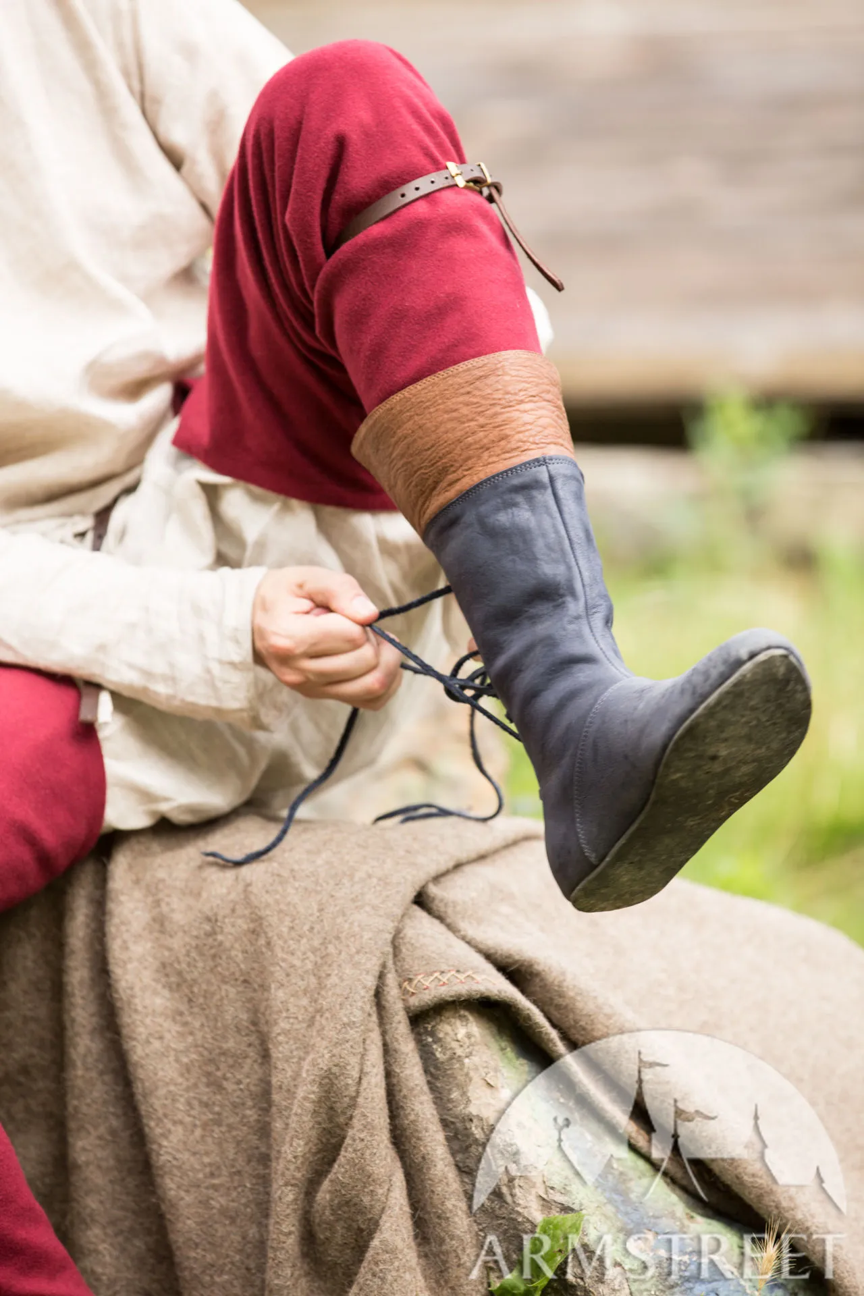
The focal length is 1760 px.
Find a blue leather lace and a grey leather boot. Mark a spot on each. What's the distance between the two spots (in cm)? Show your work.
Blue leather lace: at (452, 691), depth ≈ 124.4 cm
Grey leather boot: at (595, 704), depth ≈ 107.6 cm
Gap across the image ≈ 8.5 cm
Depth gap = 124.4 - 107.6 = 16.8 cm
Total distance = sqrt(gap across the image^2 + depth gap^2) = sqrt(8.5^2 + 16.8^2) = 18.8 cm
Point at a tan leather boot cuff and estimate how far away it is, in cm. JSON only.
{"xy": [463, 429], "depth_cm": 111.9}
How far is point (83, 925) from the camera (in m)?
1.322
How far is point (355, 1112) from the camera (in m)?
1.159
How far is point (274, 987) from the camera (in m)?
1.221
